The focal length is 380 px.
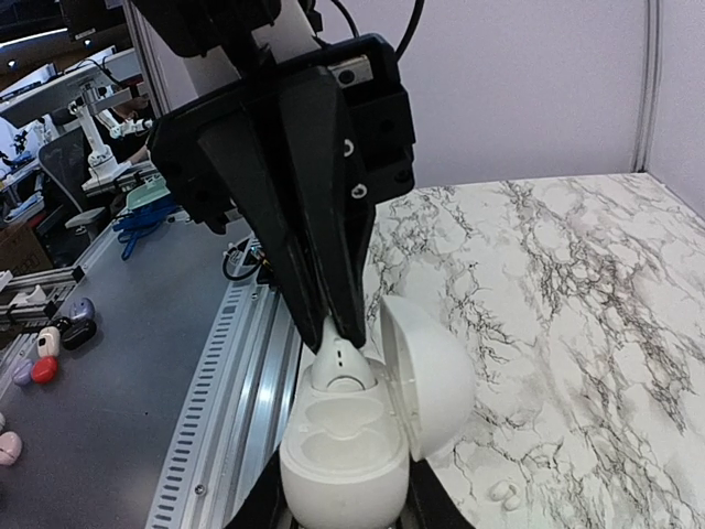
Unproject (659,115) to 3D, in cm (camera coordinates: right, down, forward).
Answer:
(67.9, -31.6, 57.5)

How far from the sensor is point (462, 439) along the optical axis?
301 millimetres

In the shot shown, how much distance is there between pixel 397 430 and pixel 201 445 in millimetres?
339

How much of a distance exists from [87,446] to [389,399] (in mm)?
441

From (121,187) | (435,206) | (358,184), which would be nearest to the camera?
(358,184)

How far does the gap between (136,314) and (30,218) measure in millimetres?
2732

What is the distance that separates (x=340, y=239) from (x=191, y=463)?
0.334 meters

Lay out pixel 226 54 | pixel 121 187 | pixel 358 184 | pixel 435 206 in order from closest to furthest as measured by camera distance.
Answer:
pixel 226 54
pixel 358 184
pixel 435 206
pixel 121 187

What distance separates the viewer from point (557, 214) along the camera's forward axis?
558 mm

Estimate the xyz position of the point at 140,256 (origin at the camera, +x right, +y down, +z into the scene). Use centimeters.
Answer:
(-40.0, -1.2, 67.8)

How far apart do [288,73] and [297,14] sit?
0.023 metres

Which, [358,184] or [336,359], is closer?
[336,359]

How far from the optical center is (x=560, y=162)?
0.710 meters

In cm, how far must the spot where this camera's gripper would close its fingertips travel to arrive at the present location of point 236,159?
9.1

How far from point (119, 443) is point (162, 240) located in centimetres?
45.9

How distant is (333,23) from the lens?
57.6 cm

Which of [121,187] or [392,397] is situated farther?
[121,187]

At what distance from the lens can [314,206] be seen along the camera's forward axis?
101mm

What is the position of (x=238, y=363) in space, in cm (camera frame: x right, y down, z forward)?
(-12.1, 11.7, 42.0)

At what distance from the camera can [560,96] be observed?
0.629 meters

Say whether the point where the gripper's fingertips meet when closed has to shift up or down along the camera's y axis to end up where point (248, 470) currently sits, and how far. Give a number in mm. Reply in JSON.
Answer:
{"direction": "down", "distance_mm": 140}

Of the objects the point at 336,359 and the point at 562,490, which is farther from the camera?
the point at 562,490

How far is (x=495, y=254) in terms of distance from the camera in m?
0.503

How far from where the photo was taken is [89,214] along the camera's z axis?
1.297 meters

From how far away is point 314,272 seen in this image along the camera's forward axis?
10.7 centimetres

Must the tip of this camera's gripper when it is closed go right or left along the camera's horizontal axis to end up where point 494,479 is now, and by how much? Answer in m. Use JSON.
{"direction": "right", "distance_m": 0.124}

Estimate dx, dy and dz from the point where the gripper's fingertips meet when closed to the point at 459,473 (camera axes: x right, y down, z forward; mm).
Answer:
(97, 125, 182)
